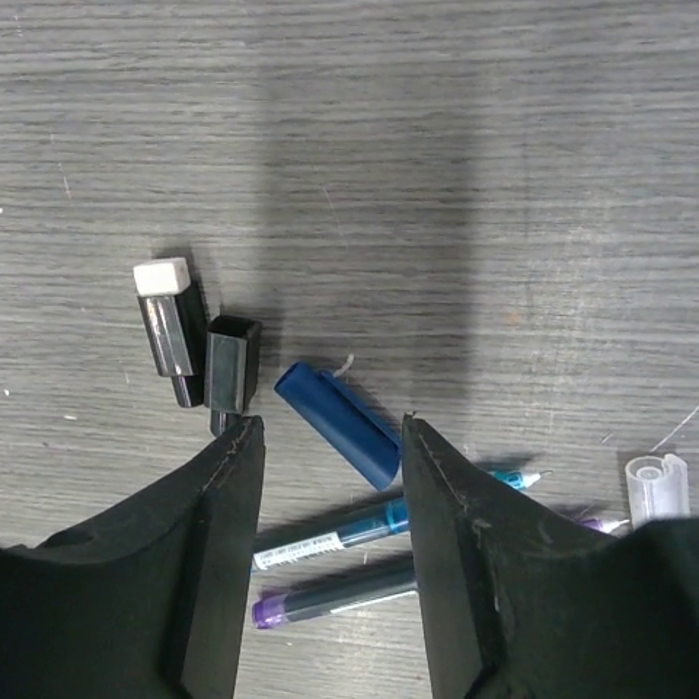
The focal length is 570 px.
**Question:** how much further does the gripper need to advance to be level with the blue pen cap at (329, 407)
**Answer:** 0.6 cm from the fingertips.

